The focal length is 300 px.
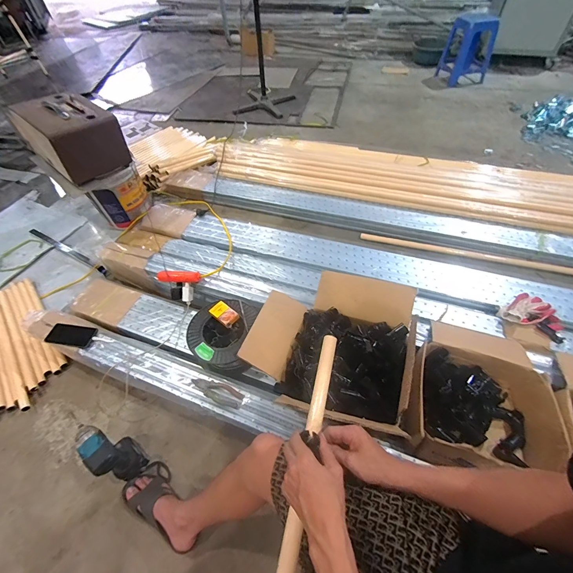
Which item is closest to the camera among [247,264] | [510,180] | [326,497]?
[326,497]

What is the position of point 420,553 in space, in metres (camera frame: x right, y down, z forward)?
(0.181, 0.361, 0.403)

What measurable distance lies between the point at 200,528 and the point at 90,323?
2.627 ft

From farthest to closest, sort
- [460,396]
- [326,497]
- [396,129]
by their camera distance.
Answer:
[396,129] > [460,396] > [326,497]

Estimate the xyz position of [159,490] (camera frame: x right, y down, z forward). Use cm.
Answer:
(-36.0, 57.8, 84.5)

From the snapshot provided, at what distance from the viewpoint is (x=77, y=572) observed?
30.74 inches

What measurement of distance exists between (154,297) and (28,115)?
87.7 centimetres

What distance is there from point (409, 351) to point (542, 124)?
2.183 meters

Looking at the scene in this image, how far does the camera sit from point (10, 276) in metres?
1.442

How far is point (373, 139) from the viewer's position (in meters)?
1.992

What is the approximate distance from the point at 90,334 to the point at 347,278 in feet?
2.983

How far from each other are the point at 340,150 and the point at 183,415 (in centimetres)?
168.5

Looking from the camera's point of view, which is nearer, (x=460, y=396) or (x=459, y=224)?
(x=460, y=396)

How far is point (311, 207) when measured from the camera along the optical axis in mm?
1505

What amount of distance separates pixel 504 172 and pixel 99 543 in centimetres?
235.0

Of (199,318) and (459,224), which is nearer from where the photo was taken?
(199,318)

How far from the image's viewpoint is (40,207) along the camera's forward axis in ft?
5.884

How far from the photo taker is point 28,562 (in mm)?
796

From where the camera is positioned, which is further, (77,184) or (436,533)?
(77,184)

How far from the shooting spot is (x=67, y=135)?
1143 millimetres

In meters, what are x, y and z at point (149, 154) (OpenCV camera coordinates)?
(-0.832, -0.804, 1.809)

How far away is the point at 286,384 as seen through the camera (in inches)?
32.38

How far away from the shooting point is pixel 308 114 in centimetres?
233.3
